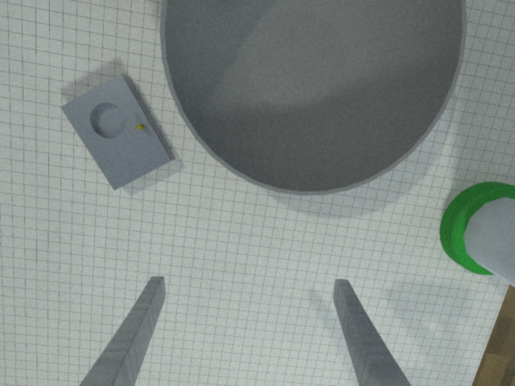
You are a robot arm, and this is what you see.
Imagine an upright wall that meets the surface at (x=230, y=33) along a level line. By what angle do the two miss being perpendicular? 37°.
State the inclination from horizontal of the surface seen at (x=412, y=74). 56°.
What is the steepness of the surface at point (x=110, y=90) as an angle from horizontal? 0°.
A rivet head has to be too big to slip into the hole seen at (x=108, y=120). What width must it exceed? 3 cm.
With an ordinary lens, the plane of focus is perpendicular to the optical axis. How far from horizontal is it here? 14°.
